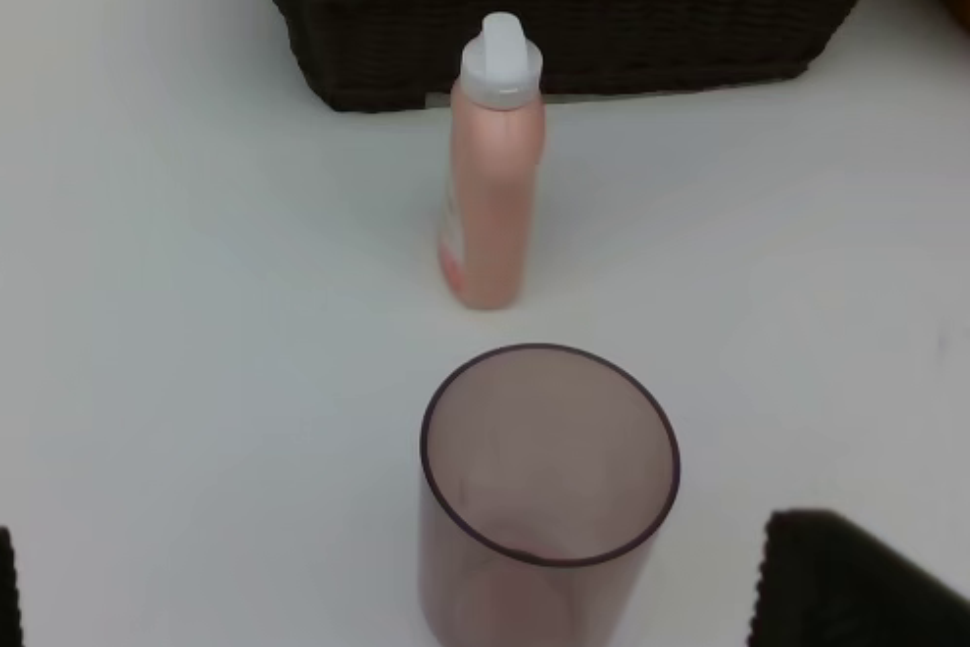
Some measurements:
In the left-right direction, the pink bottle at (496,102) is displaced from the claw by 4.7 centimeters to the right.
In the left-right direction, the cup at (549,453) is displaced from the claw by 5.9 centimeters to the right.
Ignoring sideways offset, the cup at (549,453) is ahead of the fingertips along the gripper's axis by 21.5 centimeters.
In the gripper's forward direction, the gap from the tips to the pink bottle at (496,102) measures 29.4 centimeters.
